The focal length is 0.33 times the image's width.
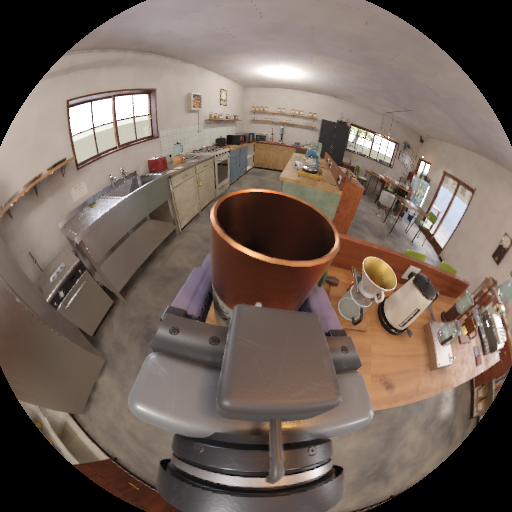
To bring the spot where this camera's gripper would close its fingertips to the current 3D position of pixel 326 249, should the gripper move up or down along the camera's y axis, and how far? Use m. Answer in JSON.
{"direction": "up", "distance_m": 0.021}

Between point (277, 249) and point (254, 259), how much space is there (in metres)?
0.086

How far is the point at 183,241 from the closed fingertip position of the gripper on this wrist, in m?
2.148

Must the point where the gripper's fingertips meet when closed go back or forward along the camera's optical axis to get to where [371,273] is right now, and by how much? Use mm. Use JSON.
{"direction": "forward", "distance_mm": 286}

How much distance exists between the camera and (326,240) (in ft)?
0.325

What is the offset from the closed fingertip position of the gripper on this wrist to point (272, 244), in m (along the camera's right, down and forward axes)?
(0.012, -0.027, -0.011)

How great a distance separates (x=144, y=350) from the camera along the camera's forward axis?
105.4 cm

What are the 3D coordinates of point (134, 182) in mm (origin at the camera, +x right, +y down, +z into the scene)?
(-1501, -908, 1552)

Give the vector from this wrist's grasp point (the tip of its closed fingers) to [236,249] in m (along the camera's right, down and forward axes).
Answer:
(-0.011, -0.019, -0.091)

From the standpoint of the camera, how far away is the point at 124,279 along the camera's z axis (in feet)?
4.326

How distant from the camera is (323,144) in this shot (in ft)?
12.223

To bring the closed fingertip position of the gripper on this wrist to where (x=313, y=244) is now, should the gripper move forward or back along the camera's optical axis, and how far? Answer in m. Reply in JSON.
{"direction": "back", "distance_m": 0.042}

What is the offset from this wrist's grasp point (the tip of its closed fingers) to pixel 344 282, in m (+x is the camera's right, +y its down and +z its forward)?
(0.374, 0.096, 0.484)

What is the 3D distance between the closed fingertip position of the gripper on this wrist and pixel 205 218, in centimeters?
252.2

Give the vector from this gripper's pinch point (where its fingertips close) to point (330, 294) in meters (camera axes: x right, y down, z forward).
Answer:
(0.278, 0.129, 0.422)

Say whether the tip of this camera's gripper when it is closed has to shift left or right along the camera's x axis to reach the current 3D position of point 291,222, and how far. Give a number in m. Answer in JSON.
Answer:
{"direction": "right", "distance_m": 0.025}

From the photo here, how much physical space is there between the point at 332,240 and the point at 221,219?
0.068 metres

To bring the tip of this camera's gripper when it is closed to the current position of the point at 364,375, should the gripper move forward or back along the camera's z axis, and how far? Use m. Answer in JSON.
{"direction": "forward", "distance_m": 0.205}

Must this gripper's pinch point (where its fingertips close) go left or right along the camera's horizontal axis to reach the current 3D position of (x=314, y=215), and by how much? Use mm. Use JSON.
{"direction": "right", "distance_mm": 38}

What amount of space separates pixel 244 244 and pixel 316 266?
0.085 m
